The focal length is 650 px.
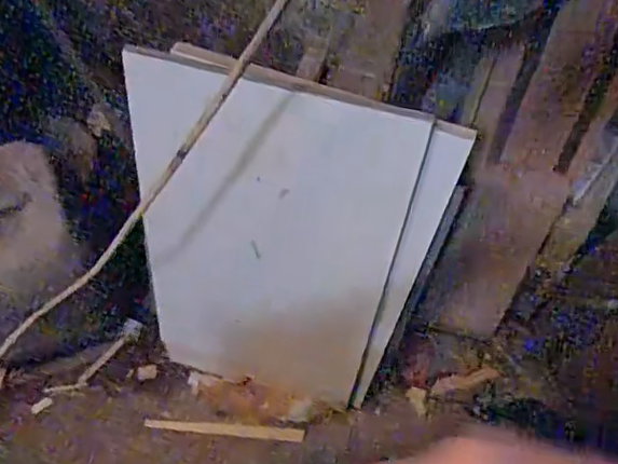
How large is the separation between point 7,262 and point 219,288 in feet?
1.055

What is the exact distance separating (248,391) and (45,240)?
45.4 centimetres

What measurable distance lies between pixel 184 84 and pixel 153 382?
66.4 cm

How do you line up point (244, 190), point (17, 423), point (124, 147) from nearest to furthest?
1. point (244, 190)
2. point (124, 147)
3. point (17, 423)

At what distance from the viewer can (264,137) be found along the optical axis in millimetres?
786

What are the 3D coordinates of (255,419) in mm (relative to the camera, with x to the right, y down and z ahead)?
(-99, 345, 1192)

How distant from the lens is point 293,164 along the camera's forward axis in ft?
2.681

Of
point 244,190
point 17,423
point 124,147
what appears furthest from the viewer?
point 17,423

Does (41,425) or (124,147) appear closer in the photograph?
(124,147)

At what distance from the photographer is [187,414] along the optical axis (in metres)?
1.193

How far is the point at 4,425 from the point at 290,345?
532 millimetres

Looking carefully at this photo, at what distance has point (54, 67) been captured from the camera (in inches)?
34.71

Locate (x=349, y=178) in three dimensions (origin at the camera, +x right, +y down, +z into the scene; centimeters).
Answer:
(5.2, -6.8, 82.7)

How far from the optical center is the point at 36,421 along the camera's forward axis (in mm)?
1158

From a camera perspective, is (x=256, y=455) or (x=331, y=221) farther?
(x=256, y=455)

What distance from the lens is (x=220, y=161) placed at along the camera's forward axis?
0.821m

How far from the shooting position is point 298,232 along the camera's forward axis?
90.6cm

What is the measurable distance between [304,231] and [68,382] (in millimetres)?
590

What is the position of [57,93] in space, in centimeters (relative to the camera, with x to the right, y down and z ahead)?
(-35.3, -19.4, 90.6)

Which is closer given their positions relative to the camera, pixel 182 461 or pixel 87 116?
pixel 87 116

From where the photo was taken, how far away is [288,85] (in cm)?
73.8

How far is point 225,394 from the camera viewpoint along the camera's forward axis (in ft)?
3.930

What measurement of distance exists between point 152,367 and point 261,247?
423 mm
